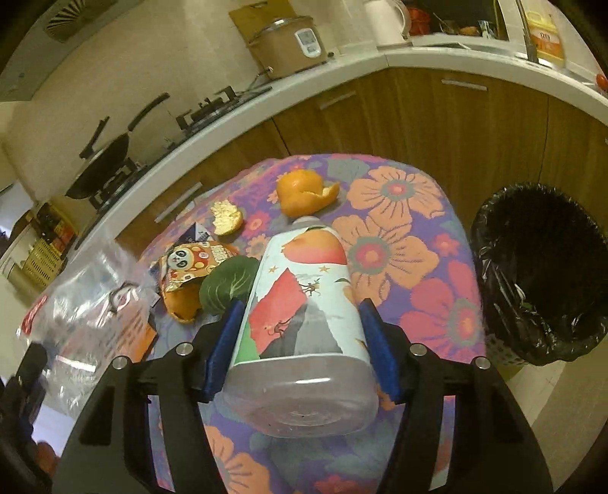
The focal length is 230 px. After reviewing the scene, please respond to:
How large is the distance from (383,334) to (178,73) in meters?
1.162

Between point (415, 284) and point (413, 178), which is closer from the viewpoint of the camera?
point (415, 284)

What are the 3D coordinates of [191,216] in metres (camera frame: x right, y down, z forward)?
(-0.229, -0.064, 0.439)

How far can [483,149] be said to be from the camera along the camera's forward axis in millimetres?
499

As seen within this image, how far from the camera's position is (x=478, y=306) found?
0.145 m

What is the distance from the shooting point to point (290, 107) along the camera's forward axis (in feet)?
1.698

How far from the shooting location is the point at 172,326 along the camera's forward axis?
26.1cm

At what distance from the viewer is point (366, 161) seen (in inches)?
12.36

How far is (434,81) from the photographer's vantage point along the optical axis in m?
0.477

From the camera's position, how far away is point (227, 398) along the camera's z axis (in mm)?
76

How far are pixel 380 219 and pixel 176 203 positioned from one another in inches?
18.15

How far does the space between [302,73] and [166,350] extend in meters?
0.820

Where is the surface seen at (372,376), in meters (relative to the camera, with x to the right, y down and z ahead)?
(0.026, 0.049, 0.077)

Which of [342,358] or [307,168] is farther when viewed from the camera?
[307,168]

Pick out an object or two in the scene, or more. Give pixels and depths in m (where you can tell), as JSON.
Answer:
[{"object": "green leaf", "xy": [227, 285], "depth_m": 0.209}, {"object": "plastic bottle", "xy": [304, 315], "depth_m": 0.093}, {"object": "panda snack wrapper", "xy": [189, 262], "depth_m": 0.242}, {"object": "black bag", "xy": [543, 274]}]

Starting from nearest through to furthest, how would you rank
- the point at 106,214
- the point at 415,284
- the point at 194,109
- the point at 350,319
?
the point at 350,319
the point at 415,284
the point at 106,214
the point at 194,109

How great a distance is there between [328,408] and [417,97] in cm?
82.7

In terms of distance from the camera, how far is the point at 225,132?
0.462m
